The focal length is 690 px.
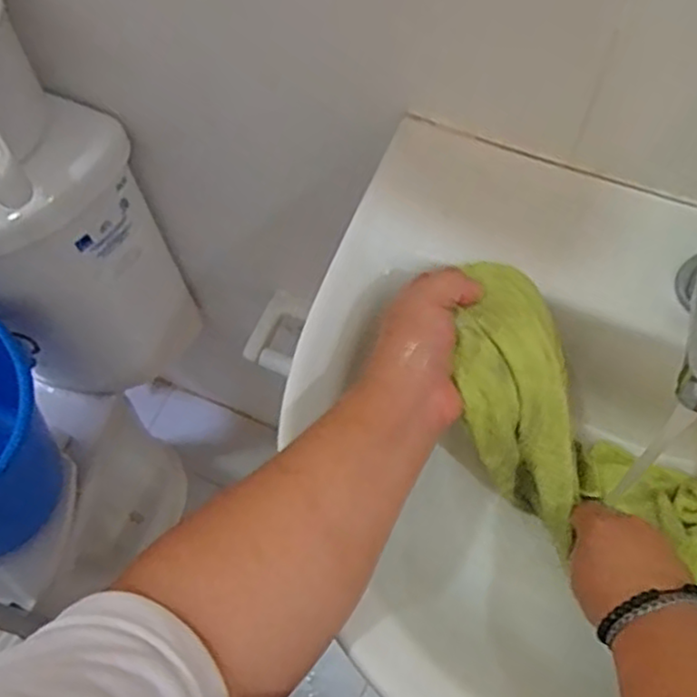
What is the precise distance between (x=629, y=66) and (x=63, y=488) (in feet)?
2.619

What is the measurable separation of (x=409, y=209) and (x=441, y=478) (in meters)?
0.191

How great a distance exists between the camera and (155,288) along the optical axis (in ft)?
2.800

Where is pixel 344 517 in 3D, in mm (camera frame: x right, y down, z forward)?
(-2, 88, 342)

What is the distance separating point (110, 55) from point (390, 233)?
0.359 m

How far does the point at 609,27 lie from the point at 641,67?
3.3 centimetres

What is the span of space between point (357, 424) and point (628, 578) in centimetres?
18.7

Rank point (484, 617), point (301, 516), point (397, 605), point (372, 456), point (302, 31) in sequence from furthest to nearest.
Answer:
point (302, 31) → point (484, 617) → point (397, 605) → point (372, 456) → point (301, 516)

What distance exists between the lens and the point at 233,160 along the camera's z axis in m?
0.753

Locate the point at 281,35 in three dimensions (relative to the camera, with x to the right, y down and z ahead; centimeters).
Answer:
(-6.0, -28.0, 71.0)

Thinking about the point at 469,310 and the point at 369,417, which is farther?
the point at 469,310

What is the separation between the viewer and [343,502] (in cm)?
34.4

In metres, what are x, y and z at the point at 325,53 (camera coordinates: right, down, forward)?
(-0.020, -0.272, 0.725)

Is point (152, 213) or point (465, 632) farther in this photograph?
point (152, 213)

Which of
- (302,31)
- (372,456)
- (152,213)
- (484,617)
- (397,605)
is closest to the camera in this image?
(372,456)

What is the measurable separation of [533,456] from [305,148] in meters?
0.443

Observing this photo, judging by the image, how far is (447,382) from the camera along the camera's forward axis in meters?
0.400

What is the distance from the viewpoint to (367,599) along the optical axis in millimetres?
389

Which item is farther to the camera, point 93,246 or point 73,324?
point 73,324

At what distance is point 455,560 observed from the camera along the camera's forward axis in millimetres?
472

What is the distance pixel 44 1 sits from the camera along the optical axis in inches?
25.33

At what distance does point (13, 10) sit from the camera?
633 millimetres

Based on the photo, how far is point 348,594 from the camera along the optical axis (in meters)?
0.343
